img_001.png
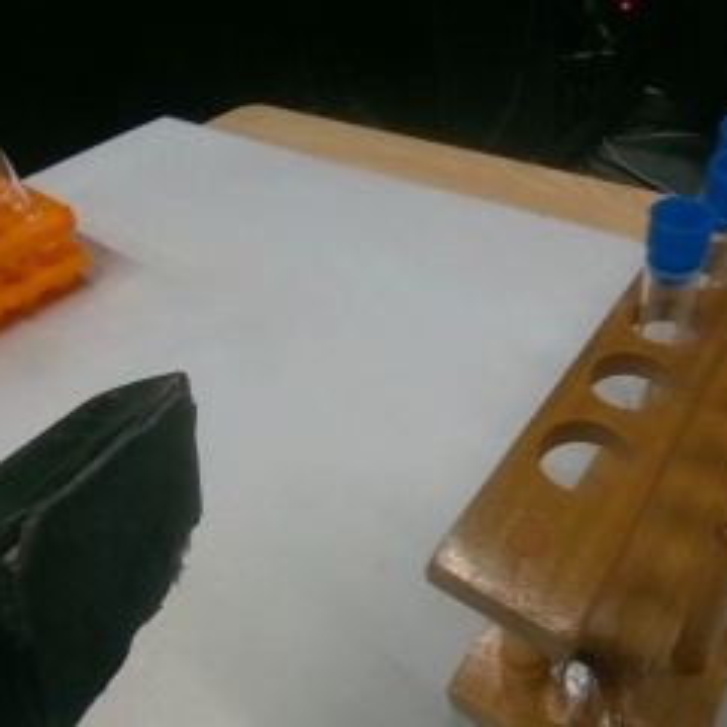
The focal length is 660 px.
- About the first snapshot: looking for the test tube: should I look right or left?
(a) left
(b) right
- b
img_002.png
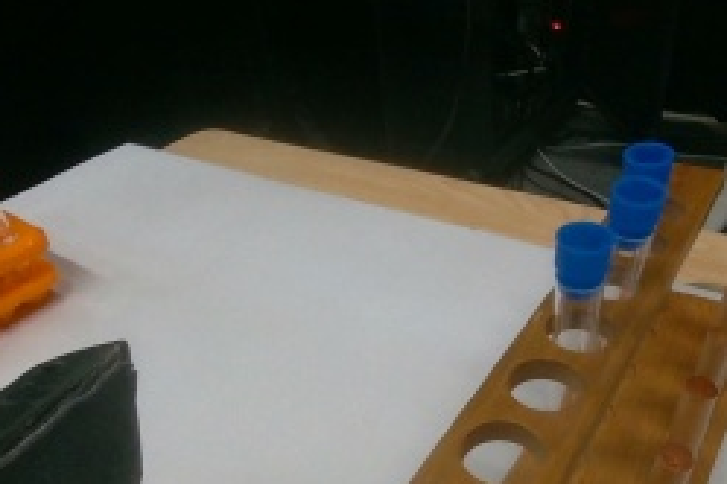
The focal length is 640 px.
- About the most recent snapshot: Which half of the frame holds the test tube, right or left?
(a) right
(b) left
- a
